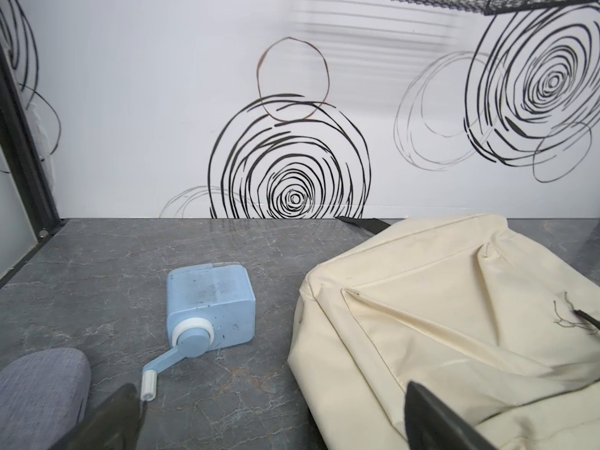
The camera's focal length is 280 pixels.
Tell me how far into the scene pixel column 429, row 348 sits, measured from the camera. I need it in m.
It's about 0.266 metres away.
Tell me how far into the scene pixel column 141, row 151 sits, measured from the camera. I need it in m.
It's about 0.453 metres away.
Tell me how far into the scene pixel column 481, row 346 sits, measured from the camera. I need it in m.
It's about 0.270 metres away.
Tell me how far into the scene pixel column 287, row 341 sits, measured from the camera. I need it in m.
It's about 0.280 metres away.
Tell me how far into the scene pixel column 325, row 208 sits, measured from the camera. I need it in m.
It's about 0.573 metres away.
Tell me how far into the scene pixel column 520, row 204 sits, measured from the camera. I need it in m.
It's about 0.665 metres away.
